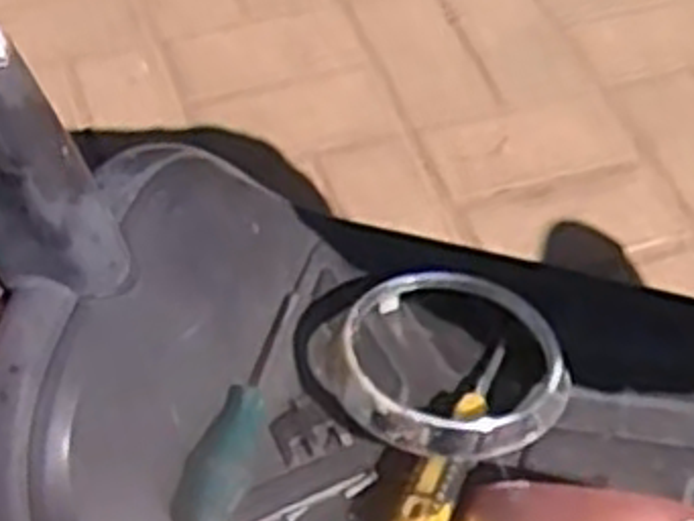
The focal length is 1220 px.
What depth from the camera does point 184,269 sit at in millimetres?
602

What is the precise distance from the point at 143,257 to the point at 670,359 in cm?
26.7

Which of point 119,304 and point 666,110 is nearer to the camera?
point 119,304

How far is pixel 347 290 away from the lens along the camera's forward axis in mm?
646

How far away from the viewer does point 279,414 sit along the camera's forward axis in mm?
602

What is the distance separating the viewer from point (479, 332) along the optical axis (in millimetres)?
632

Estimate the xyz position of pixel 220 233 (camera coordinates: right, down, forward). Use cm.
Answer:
(-6.6, -1.4, 62.9)

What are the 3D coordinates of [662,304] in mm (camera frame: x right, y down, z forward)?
(161, 23, 646)

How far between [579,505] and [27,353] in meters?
0.250

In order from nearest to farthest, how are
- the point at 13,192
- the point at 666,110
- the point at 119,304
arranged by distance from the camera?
the point at 13,192 → the point at 119,304 → the point at 666,110

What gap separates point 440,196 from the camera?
1.133 m

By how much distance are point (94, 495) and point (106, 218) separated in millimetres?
124

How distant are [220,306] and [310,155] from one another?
0.551 m

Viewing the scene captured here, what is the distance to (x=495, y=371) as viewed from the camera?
2.027 ft

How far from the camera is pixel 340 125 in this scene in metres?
1.170

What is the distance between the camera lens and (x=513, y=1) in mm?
1299

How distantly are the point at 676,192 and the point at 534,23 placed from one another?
0.841 feet

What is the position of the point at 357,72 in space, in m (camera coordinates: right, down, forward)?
(0.008, -0.185, 1.211)

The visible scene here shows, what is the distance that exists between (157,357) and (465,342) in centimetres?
15.9

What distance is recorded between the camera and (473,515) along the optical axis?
21.75 inches

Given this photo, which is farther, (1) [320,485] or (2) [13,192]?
(1) [320,485]

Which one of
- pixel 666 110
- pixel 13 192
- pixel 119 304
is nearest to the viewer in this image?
pixel 13 192
